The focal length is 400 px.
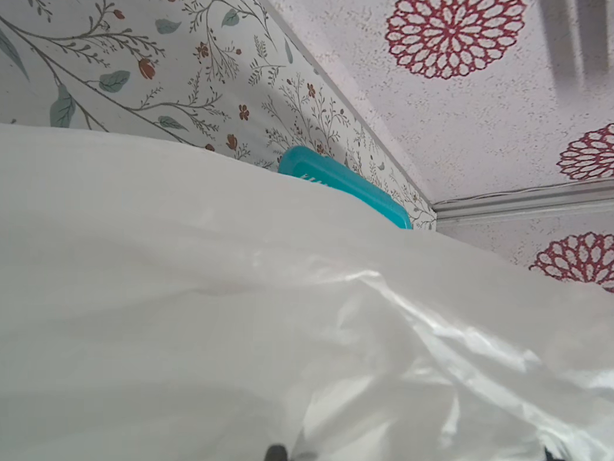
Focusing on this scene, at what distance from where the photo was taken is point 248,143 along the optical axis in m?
0.433

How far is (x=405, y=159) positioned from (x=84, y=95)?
630 millimetres

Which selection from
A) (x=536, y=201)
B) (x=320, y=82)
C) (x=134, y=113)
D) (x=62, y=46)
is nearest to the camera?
(x=62, y=46)

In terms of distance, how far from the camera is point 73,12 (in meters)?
0.296

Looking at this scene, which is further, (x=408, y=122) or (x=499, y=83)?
(x=408, y=122)

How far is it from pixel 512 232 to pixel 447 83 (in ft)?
1.355

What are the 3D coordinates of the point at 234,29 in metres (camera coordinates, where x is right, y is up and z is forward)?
(-0.080, 0.205, 0.432)

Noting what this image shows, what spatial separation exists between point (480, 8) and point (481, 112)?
0.647 ft

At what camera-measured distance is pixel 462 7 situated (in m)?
0.498

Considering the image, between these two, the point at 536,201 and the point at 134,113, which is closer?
the point at 134,113

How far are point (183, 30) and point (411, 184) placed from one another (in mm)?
544

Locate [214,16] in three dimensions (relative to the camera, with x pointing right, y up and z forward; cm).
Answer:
(-9.6, 20.6, 41.0)

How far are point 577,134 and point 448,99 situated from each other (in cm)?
23.2

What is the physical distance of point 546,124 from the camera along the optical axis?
661 millimetres

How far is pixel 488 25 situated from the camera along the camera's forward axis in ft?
1.697

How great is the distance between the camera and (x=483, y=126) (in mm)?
691

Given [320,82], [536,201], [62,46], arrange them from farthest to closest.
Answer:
1. [536,201]
2. [320,82]
3. [62,46]

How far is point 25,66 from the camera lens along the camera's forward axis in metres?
0.267

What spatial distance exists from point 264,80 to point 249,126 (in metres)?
0.064

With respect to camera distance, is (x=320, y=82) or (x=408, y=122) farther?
(x=408, y=122)

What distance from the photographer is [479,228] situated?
3.025 feet

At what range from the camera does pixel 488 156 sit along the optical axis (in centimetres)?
76.3

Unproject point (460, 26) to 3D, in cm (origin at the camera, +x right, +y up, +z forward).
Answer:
(20.0, 24.8, 52.4)
